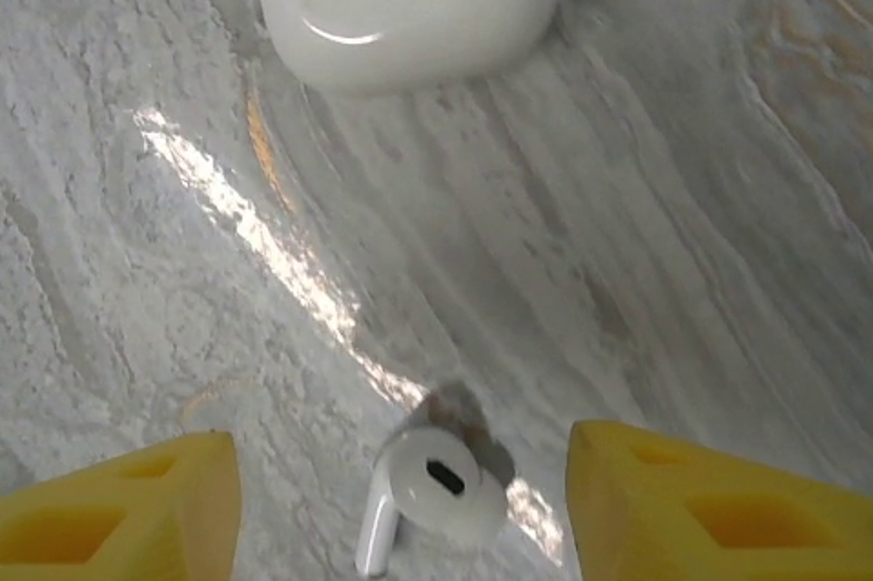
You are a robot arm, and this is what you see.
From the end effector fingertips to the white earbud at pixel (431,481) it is 28 millimeters.
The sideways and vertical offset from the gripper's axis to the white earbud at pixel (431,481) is 5 millimeters to the right and 22 millimeters down.
